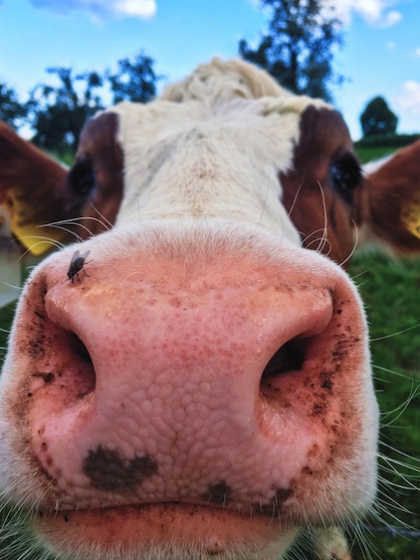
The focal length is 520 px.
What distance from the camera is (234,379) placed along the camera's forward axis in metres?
1.07

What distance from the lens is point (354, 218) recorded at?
135 inches

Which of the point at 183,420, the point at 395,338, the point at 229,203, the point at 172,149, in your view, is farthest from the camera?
the point at 395,338

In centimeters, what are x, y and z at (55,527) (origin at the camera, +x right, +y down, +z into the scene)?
(-40, 65, 134)

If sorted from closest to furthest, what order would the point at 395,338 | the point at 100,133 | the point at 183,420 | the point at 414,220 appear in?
1. the point at 183,420
2. the point at 100,133
3. the point at 414,220
4. the point at 395,338

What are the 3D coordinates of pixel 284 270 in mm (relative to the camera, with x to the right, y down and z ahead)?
(188, -24, 1305)

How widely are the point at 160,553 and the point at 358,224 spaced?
9.17 ft

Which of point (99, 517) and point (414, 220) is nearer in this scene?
point (99, 517)

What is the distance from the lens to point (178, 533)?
1.24m

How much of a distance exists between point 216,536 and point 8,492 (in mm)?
554

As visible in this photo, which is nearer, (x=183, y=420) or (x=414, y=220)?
(x=183, y=420)

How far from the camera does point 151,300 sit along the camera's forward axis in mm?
1139

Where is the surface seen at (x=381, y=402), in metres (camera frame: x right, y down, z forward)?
(1.37, 0.97, 4.09)

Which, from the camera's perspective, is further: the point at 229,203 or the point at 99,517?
the point at 229,203

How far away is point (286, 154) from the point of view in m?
2.83

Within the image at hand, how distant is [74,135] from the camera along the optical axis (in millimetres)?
41768

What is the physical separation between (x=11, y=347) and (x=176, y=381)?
561 mm

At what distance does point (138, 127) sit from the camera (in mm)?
3089

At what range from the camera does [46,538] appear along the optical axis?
1368 mm

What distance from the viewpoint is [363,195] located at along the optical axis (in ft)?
11.3

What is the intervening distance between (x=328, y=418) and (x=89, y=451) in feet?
1.91

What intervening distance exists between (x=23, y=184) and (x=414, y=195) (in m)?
2.72

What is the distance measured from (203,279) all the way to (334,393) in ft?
1.45
